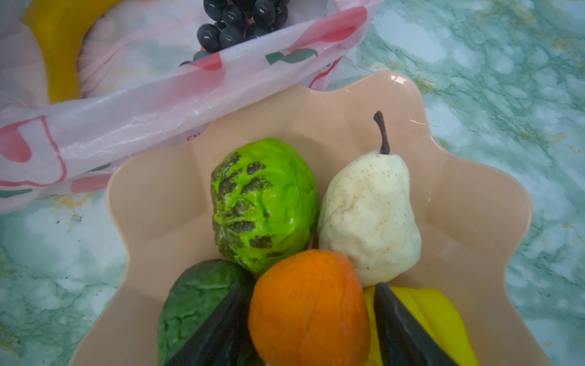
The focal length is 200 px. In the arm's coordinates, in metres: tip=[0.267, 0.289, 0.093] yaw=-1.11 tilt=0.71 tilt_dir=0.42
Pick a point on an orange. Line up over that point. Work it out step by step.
Orange: pixel (308, 317)
Where the gripper would land: (305, 295)
Error right in the picture: about 0.000 m
Error up in the picture: about -0.001 m
Picture right, in the arm's axes = (cos(yaw), sin(yaw)) = (cos(-1.11), sin(-1.11)) = (0.445, -0.896)
Picture up, in the arm's axes = (-sin(yaw), cos(yaw)) = (0.896, 0.445)
Move = error right * picture right + error up * picture up = 0.000 * (0.445, -0.896) + (-0.001) * (0.896, 0.445) = (-0.001, 0.000) m
Goal = tip + move = (0.267, 0.289) + (-0.001, 0.000) = (0.266, 0.289) m
Distance to move = sqrt((-0.001)^2 + 0.000^2) = 0.001 m
Lined up before the move (within 0.02 m)? 0.001 < 0.02, so yes
